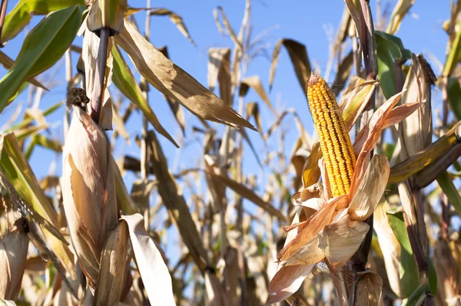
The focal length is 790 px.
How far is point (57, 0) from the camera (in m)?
1.233
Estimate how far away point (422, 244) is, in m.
1.210
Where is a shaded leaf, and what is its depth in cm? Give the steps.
Location: (175, 80)
Opposite edges: (117, 36), (253, 128)
Span in the image = sqrt((253 - 117)^2 + (128 - 36)^2) = 164 px
Real span ≈ 22.0 cm
Depth = focal length * real span / span in the image = 790 * 22.0 / 164 = 106.0 cm
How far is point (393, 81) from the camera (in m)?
1.340
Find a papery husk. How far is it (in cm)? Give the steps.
Location: (88, 191)
Opposite edges: (82, 110), (93, 284)
Span in the image = sqrt((93 - 82)^2 + (284 - 110)^2) = 174 px
Real span ≈ 21.5 cm
Depth = focal length * real span / span in the image = 790 * 21.5 / 174 = 97.6 cm
